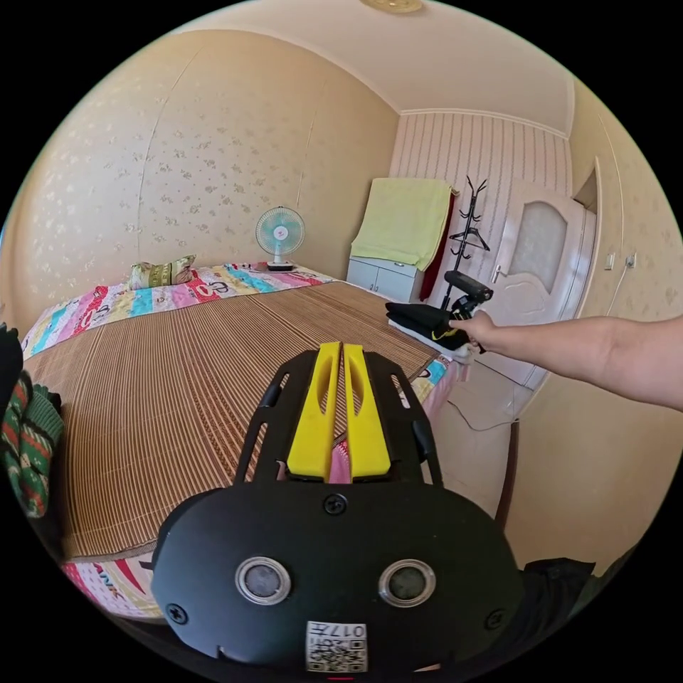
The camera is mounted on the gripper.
What's the distance from my viewpoint to point x=240, y=327?
The camera is 0.76 m from point x=240, y=327.
Point x=225, y=220 or point x=457, y=225: which one is nearer the camera?
point x=225, y=220
Looking at this photo, what's the depth of point x=468, y=388?
About 2.06 m from the camera.
the depth at point x=281, y=225?
It's about 1.58 m away.
How far back from the lens is point x=491, y=273?
About 2.13 m from the camera.
I need to know if point x=385, y=245 is closer than 1 m to the camera. True or false?
False.
